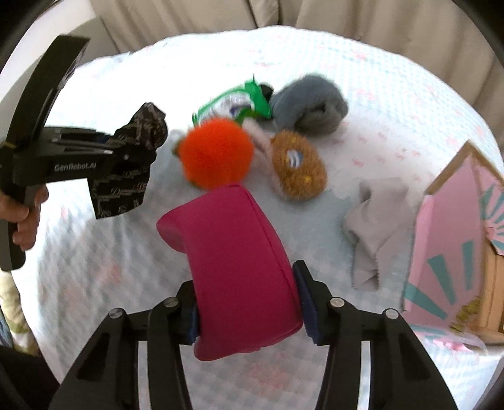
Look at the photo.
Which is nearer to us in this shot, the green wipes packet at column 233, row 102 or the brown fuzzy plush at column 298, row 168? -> The brown fuzzy plush.
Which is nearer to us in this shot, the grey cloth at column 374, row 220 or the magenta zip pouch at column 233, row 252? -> The magenta zip pouch.
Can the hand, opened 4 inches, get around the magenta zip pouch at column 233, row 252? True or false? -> True.
